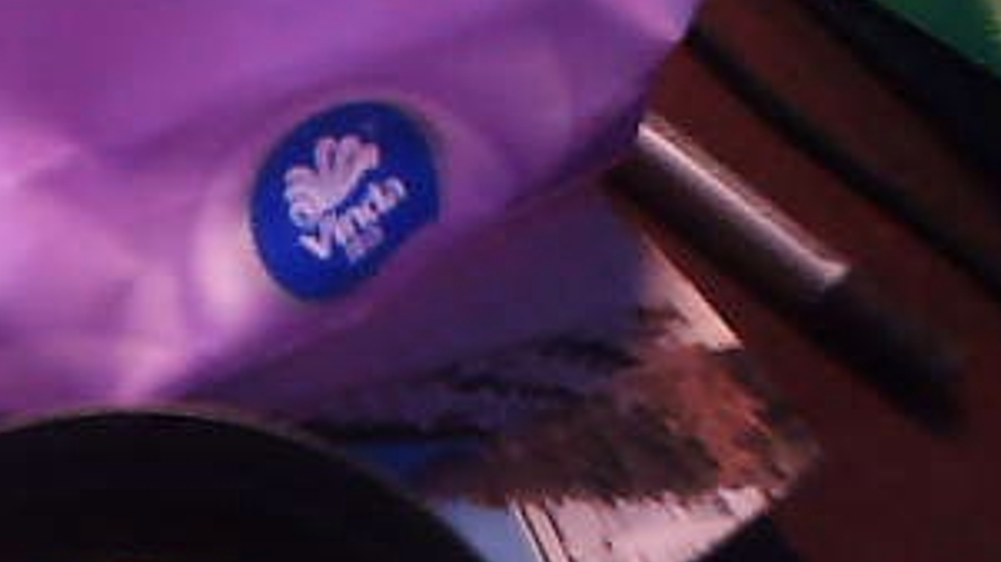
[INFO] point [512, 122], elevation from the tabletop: 6 centimeters
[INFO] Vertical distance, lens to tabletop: 20 centimeters
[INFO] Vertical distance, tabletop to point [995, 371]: 0 centimeters
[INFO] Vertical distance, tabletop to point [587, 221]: 2 centimeters
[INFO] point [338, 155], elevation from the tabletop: 6 centimeters
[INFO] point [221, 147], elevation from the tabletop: 6 centimeters
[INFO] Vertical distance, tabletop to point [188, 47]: 7 centimeters
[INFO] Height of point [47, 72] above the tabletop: 7 centimeters
